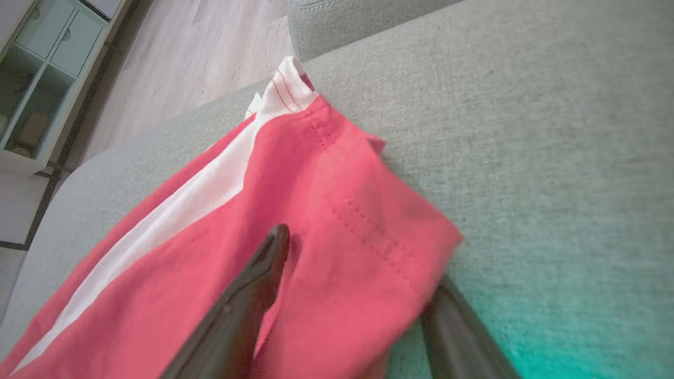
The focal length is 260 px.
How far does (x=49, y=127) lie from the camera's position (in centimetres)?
138.7

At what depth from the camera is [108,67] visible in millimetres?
1721

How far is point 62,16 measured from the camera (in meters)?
1.31

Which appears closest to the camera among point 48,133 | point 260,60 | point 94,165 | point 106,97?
point 94,165

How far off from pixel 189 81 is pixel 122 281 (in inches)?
46.66

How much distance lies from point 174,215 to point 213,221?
0.03 m

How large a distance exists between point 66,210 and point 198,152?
256mm

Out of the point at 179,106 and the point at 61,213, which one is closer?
the point at 61,213

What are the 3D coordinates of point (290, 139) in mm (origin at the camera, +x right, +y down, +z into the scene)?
(-22, -33, 120)

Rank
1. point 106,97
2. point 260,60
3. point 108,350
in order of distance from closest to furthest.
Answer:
point 108,350 → point 260,60 → point 106,97

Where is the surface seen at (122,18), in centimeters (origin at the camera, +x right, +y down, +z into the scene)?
(-154.8, -138.1, 176.6)

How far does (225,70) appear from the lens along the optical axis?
0.93 metres

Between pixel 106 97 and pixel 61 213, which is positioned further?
pixel 106 97

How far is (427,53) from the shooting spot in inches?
4.15

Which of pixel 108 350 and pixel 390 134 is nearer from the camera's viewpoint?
pixel 390 134

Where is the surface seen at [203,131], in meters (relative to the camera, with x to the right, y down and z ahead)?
(-0.093, -0.055, 0.178)

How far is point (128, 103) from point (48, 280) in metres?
1.51

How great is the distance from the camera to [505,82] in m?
0.09

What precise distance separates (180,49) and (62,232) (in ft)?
4.20

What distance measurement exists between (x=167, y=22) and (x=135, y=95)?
1.450 feet

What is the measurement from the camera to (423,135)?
94 mm

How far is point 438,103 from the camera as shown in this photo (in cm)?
9.4

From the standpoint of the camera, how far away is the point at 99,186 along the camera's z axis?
0.814ft
